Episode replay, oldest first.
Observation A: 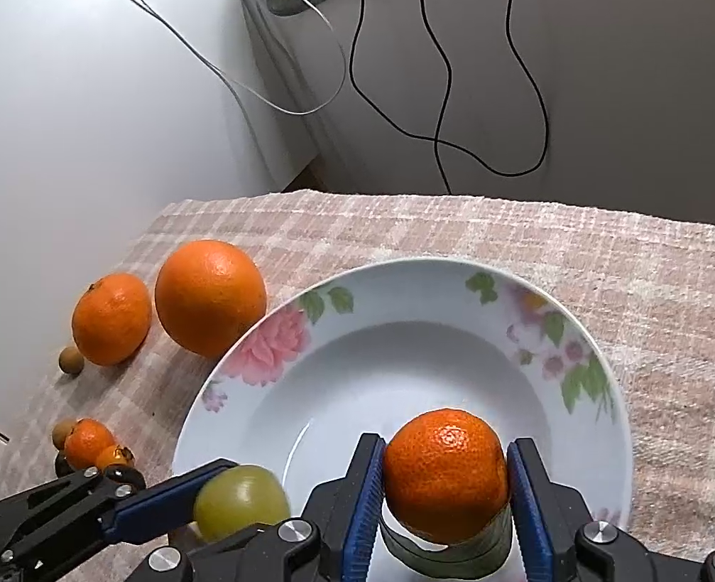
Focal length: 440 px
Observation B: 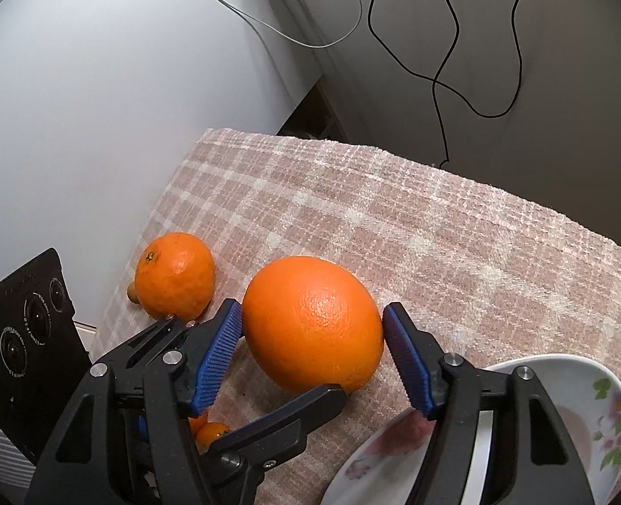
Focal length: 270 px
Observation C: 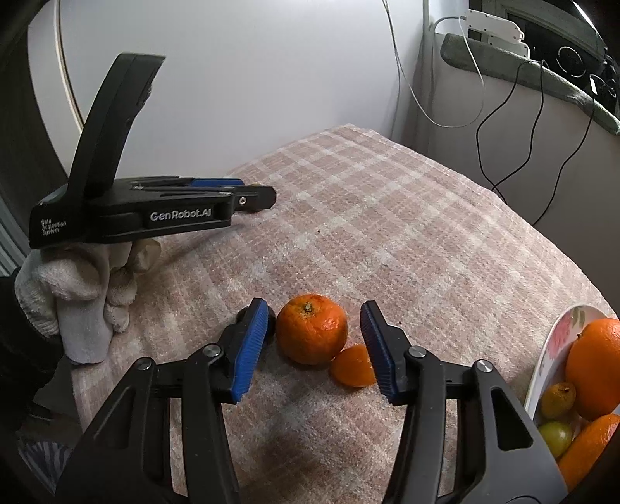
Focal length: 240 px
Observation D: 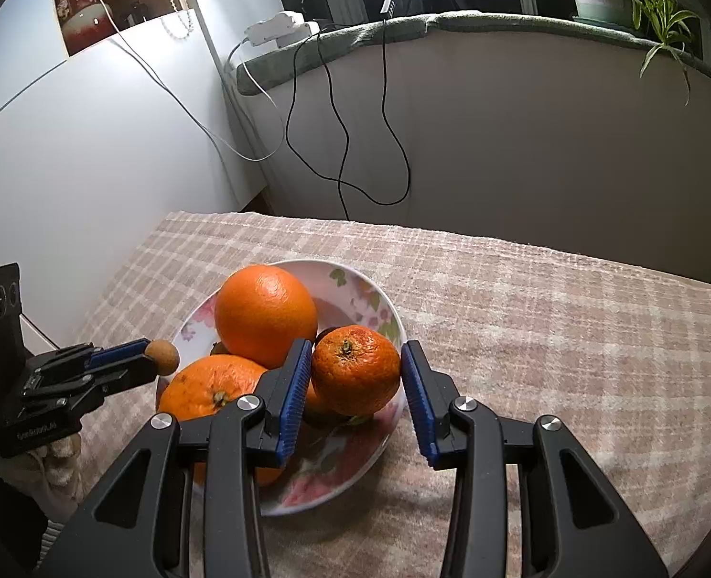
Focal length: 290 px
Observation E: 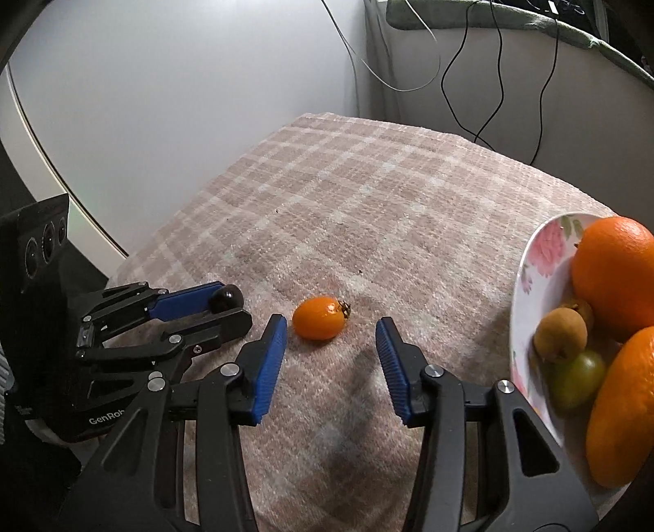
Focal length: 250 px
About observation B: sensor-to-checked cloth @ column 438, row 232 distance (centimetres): 15.1
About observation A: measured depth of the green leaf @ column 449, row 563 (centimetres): 10.2
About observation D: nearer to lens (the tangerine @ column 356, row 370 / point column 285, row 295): tangerine @ column 356, row 370
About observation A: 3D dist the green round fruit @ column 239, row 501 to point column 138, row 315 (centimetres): 22.9
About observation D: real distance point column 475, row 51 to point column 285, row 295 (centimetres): 43.0
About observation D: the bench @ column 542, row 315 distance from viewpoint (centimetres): 17.5
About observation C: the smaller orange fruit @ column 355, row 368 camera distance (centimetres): 10.8
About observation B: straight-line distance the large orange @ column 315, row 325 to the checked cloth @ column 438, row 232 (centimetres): 9.9
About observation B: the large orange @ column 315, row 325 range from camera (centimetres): 10.5
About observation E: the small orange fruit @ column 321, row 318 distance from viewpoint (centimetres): 12.8
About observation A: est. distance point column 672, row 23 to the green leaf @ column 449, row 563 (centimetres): 47.6
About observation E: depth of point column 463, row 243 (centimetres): 15.3
